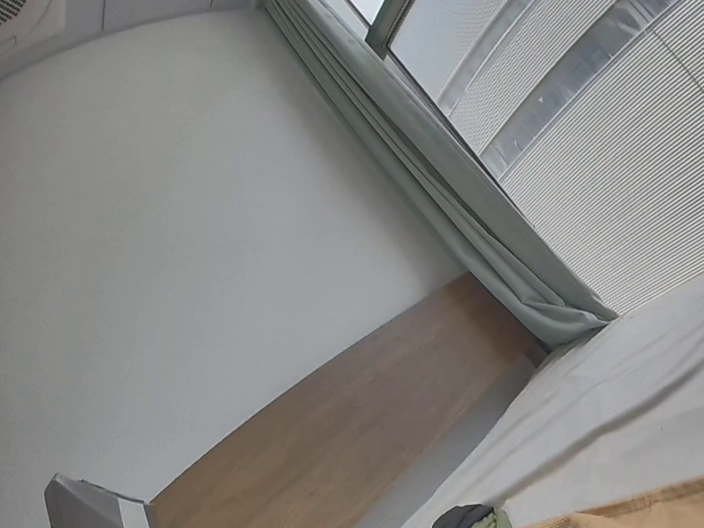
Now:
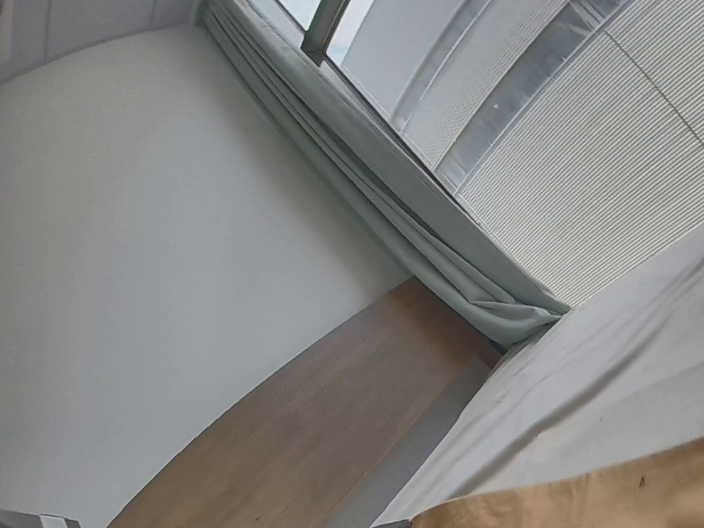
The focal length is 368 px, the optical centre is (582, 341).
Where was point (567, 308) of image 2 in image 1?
[615, 315]
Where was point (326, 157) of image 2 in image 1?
[387, 152]
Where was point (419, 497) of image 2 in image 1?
[472, 484]
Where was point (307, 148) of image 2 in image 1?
[368, 142]
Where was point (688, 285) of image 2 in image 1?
out of view
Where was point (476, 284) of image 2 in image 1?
[528, 284]
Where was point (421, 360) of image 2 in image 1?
[472, 353]
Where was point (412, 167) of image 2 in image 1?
[470, 164]
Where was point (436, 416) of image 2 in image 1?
[483, 406]
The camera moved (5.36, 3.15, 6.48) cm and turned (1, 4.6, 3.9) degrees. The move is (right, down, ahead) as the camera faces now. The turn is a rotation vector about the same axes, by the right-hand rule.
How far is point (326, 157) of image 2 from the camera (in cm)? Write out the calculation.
Same point in image 1: (387, 152)
Lens distortion: too large to triangulate
Depth ≈ 112.1 cm
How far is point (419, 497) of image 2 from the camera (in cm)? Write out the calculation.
Same point in image 1: (472, 484)
Lens distortion: too large to triangulate
Depth ≈ 71.3 cm
